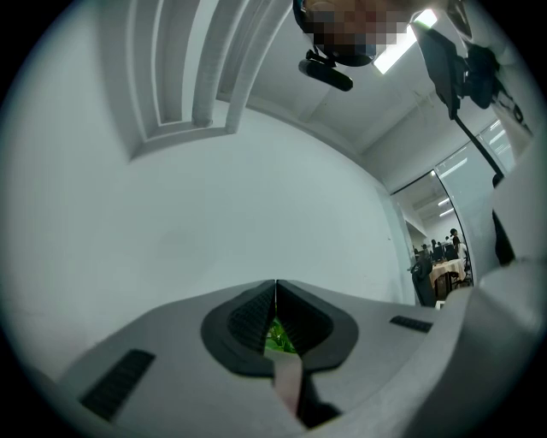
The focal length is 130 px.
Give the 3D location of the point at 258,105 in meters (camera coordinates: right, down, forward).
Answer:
(-0.204, -1.489, 1.357)

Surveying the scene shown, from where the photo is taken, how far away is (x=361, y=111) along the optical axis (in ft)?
5.385

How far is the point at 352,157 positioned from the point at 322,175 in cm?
171.7

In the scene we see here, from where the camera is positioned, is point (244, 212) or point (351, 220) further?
point (351, 220)

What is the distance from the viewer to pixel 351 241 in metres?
0.876

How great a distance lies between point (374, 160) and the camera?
2.285 meters

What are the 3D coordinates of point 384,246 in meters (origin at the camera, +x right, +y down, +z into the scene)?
(1.199, 0.300, 1.139)

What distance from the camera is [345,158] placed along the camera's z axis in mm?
1489

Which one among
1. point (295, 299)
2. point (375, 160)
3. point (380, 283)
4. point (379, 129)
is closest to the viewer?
point (295, 299)

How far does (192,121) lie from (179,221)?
26.93 inches

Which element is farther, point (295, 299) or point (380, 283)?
point (380, 283)

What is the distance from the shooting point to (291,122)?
1.519m

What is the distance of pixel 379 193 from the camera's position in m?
1.668

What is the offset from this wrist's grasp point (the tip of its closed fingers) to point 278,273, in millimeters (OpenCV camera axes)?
(10, 189, 442)

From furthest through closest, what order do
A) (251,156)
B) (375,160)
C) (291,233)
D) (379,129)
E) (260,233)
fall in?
(375,160) → (379,129) → (251,156) → (291,233) → (260,233)

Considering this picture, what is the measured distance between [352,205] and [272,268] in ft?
3.155

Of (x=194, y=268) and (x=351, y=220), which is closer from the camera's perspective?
(x=194, y=268)

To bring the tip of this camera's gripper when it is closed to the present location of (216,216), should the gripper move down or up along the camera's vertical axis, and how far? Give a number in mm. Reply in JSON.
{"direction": "up", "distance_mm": 64}

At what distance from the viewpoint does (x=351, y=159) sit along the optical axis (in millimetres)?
2023

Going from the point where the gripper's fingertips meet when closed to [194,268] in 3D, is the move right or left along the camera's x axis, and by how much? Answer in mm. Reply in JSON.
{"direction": "left", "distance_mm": 303}

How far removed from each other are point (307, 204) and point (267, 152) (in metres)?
0.444

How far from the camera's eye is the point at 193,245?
0.444 meters

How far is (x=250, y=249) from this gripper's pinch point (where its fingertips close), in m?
0.449

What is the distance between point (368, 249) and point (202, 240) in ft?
4.003

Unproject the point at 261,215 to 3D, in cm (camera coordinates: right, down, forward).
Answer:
(-5.9, -2.0, 62.4)

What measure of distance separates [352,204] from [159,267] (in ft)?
4.530

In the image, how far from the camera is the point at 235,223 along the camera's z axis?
0.550 metres
